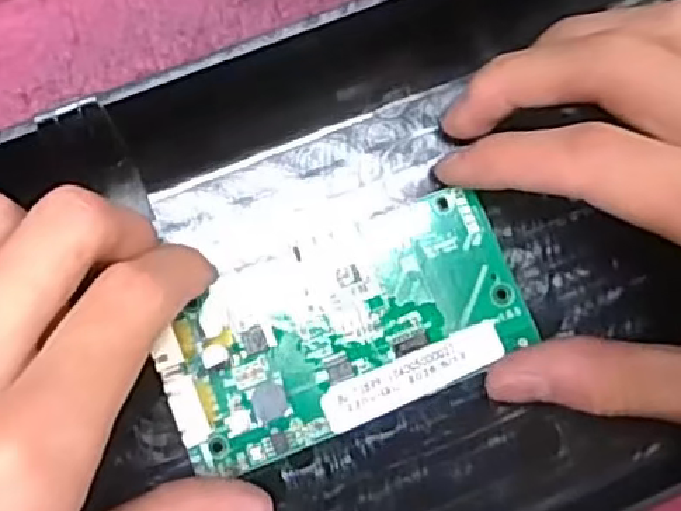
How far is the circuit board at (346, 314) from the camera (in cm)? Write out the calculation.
Edge pixels: (163, 388), (501, 245)
Physical size ≈ 9.6 cm
Size in pixels = √((501 - 163)² + (388 - 245)²) = 367 px
Focal length ≈ 860 px
Depth = focal length · physical size / size in pixels = 860 · 9.6 / 367 = 22.5 cm
